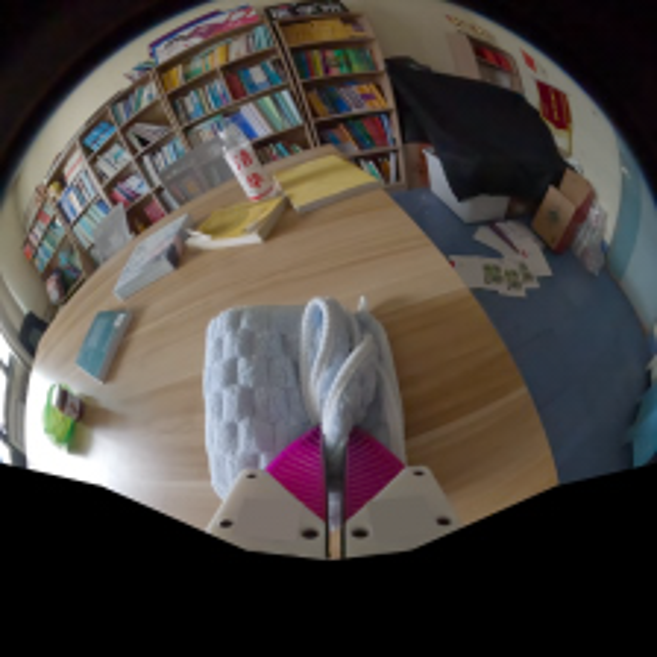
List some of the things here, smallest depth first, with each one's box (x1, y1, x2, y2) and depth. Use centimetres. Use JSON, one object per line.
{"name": "yellow book", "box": [188, 197, 287, 249], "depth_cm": 46.0}
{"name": "white bottle", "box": [220, 123, 279, 202], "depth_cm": 46.6}
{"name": "thick grey book", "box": [114, 214, 191, 299], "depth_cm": 48.0}
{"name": "yellow book", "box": [273, 155, 381, 214], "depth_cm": 50.8}
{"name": "white box", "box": [422, 147, 510, 223], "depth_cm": 128.8}
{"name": "wooden bookshelf", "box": [153, 21, 314, 150], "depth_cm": 145.5}
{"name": "cardboard box", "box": [402, 144, 431, 188], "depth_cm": 160.8}

